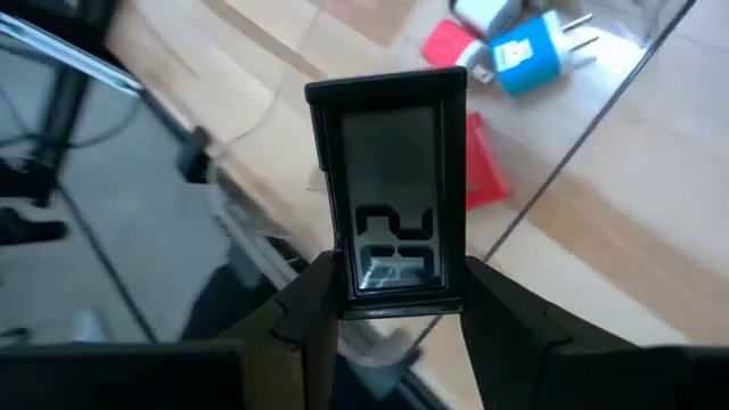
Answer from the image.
Q: Hey, can you tell me if the grey digit display at column 391, row 155 is narrower than 0.037 m?
A: Yes.
Q: Is the black digital clock at column 388, row 119 too wide to fit between the fingers when they open to 0.058 m?
A: No.
Q: the spot where the black digital clock at column 388, row 119 is: what camera-relative move (left/right, up/down, forward/back) gets the grey digit display at column 391, row 155 there?
A: 0.001 m left, 0.009 m up, 0.003 m back.
